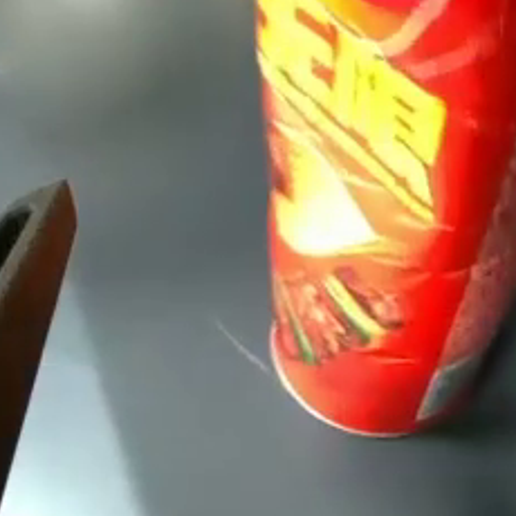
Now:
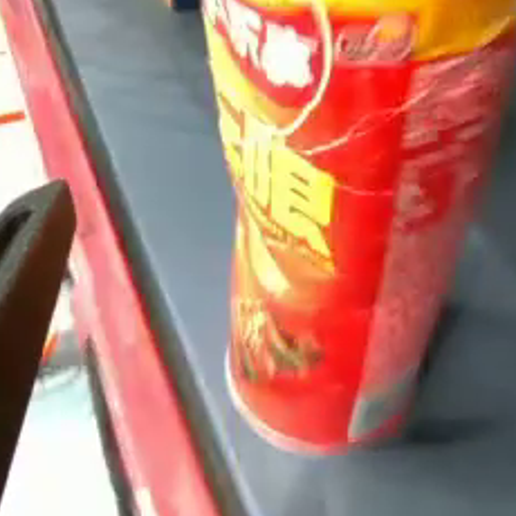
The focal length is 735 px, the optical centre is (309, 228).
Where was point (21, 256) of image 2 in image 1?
on the gripper
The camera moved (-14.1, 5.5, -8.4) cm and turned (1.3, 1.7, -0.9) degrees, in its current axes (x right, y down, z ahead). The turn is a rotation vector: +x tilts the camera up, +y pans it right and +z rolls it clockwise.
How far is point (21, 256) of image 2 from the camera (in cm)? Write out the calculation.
Same point in image 1: it moves with the camera, so can't triangulate
Estimated depth: about 9.9 cm
